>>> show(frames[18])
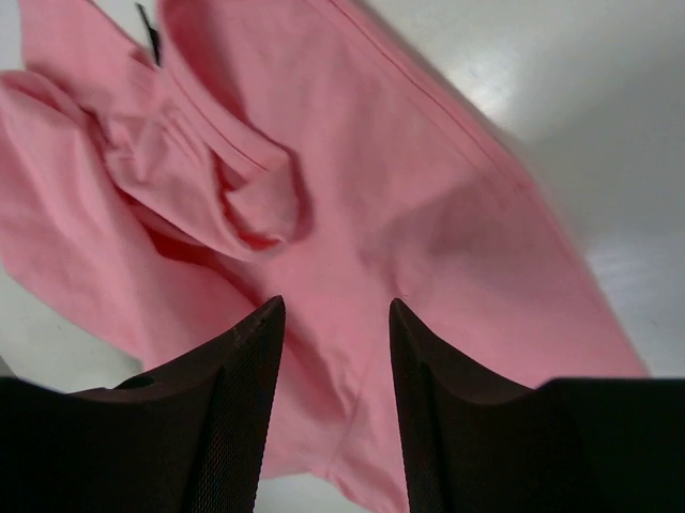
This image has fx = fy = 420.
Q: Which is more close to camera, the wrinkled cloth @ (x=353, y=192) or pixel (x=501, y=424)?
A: pixel (x=501, y=424)
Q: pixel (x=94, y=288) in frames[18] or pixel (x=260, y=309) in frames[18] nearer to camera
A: pixel (x=260, y=309) in frames[18]
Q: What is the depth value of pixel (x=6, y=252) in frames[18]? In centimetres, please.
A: 28.5 cm
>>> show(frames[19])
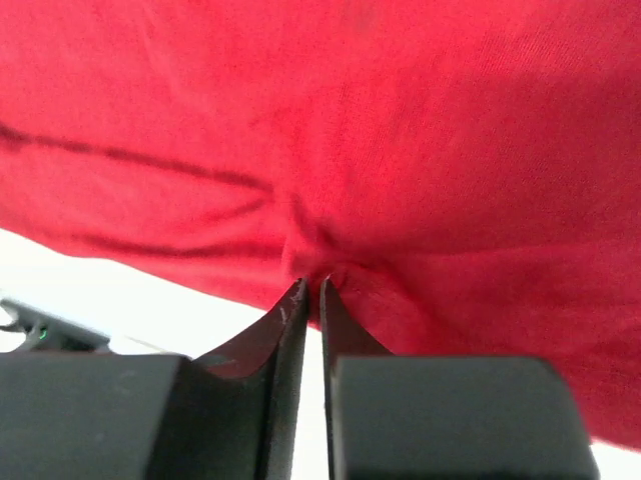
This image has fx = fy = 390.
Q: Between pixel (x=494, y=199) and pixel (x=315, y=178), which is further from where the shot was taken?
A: pixel (x=315, y=178)
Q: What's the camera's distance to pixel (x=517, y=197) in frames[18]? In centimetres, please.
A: 14.5 cm
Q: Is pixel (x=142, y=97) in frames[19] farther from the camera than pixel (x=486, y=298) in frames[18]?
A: yep
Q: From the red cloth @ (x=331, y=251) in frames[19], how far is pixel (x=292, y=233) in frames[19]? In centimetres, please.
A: 2.0 cm
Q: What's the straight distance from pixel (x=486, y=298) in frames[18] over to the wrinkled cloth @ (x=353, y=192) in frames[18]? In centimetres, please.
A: 7.0 cm
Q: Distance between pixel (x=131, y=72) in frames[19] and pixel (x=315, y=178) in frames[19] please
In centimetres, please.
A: 10.9 cm
